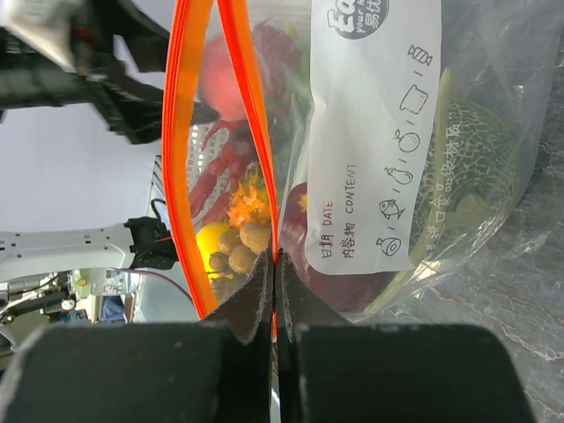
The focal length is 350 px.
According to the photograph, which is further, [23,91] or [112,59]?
[23,91]

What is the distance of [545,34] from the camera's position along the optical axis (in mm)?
249

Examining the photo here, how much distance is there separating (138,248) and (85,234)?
81 millimetres

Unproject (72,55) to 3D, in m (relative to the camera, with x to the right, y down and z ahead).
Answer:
(-0.149, -0.112, 0.244)

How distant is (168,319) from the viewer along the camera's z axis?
85.1cm

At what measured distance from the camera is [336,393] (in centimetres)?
3.0

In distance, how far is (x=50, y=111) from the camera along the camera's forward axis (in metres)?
0.691

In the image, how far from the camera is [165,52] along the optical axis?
0.323 m

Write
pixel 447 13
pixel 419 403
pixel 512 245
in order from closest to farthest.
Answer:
pixel 419 403 → pixel 512 245 → pixel 447 13

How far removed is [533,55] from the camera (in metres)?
0.254

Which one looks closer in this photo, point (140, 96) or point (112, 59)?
point (112, 59)

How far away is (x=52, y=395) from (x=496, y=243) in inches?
12.53

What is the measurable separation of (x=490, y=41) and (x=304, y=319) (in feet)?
0.988

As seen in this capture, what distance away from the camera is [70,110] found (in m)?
0.711

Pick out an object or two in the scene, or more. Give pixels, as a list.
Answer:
- zipper (181, 159)
- melon (467, 167)

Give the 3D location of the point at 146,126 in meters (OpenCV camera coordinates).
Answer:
(-0.122, -0.078, 0.312)

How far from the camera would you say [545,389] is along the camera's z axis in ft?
0.852

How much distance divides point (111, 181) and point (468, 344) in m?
0.921
